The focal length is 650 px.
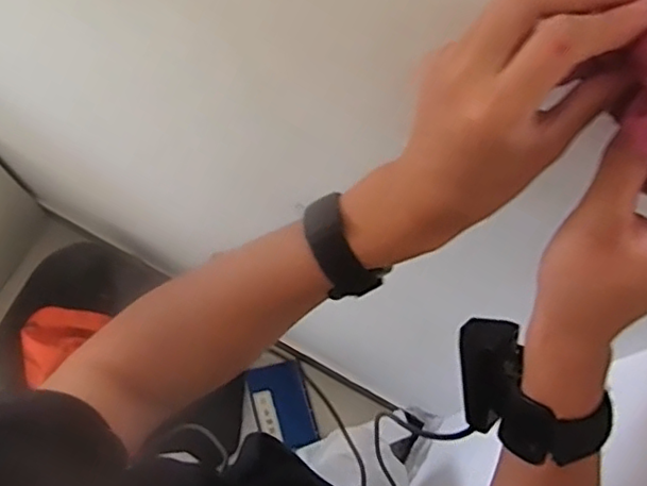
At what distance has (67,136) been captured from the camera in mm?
1267

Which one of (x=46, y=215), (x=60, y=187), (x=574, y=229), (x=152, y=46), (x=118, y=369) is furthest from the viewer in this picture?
(x=46, y=215)

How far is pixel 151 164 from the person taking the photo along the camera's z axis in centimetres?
129.5

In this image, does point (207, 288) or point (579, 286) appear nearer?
point (579, 286)

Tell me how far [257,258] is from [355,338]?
108.2 centimetres

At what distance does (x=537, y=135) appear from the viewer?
299 mm

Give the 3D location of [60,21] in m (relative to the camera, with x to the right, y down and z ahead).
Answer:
(-0.478, -0.395, 1.169)

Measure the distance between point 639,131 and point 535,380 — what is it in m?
0.138

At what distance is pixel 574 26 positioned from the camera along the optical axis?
26.2cm

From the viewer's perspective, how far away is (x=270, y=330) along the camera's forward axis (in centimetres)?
38.2

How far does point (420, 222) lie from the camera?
0.330 meters

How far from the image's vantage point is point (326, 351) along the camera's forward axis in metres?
1.442

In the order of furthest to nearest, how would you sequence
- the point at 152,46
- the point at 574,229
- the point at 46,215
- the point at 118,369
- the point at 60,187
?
the point at 46,215, the point at 60,187, the point at 152,46, the point at 118,369, the point at 574,229

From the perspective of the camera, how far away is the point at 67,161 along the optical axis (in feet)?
4.281

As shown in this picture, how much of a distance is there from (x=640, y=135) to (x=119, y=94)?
1111mm

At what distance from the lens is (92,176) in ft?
4.307

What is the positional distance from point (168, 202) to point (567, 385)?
3.577 feet

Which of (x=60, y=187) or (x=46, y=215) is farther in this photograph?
(x=46, y=215)

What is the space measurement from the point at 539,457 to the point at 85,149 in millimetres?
1143

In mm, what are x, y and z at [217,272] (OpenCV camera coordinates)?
(-63, 18, 373)

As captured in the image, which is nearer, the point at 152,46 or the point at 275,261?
the point at 275,261

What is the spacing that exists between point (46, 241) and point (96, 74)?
549mm

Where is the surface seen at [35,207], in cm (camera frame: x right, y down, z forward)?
(-68.4, -8.1, 149.2)
